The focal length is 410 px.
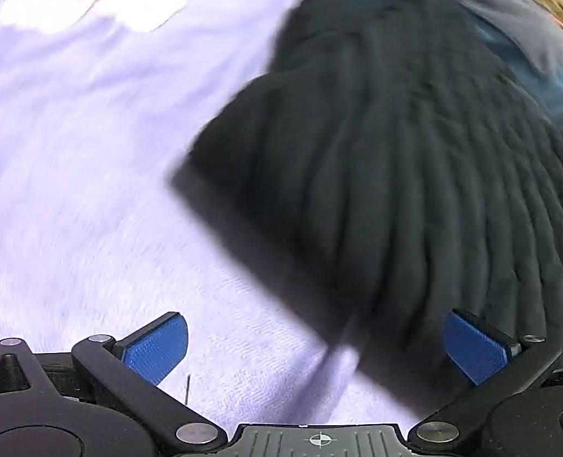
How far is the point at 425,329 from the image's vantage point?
172 mm

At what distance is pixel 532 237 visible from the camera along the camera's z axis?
214 mm

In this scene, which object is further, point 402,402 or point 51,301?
point 402,402

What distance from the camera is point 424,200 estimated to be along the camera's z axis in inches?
7.29

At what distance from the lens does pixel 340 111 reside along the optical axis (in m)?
0.192

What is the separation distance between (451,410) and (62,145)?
0.638 feet

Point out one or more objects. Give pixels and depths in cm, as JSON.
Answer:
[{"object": "lilac flowered bedspread", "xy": [27, 172], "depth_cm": 16.7}, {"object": "black quilted jacket", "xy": [438, 172], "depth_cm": 19.4}]

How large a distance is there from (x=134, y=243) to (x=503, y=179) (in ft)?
0.682

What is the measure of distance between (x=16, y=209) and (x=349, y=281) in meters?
0.155

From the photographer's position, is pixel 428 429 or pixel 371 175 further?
pixel 371 175

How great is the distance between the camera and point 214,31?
0.246 metres

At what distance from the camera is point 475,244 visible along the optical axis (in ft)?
0.605

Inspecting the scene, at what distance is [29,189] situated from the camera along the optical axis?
0.544ft

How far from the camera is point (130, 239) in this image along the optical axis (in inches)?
7.27

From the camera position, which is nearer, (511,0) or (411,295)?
(411,295)

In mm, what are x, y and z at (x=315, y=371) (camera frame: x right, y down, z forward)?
(16, 70, 191)

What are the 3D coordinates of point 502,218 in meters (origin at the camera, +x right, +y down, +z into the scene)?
(0.120, -0.005, 0.201)

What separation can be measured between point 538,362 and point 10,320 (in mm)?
190
